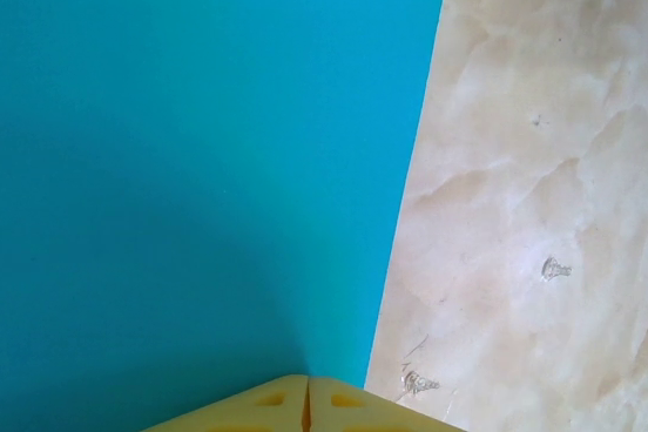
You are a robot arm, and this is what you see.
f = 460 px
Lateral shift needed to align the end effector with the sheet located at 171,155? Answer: 2.1 cm to the left
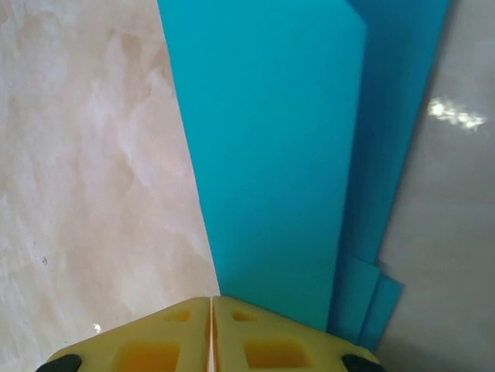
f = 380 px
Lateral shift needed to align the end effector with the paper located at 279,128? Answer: 1.3 cm to the right
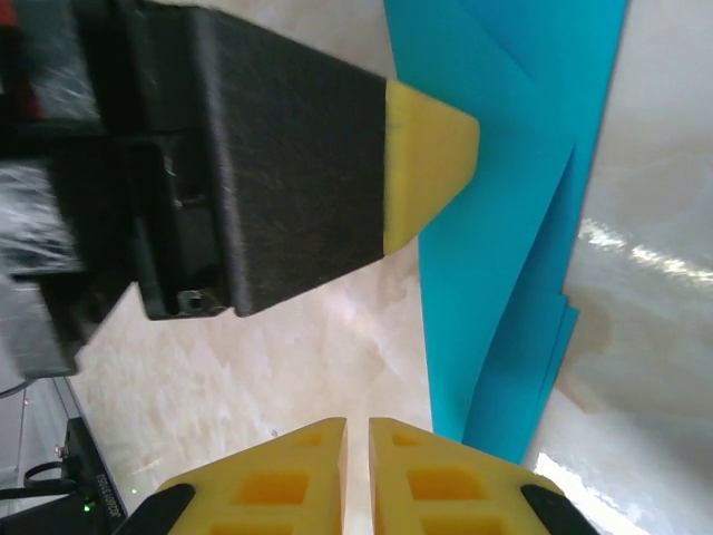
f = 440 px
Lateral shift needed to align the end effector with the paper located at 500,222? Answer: 3.9 cm to the right
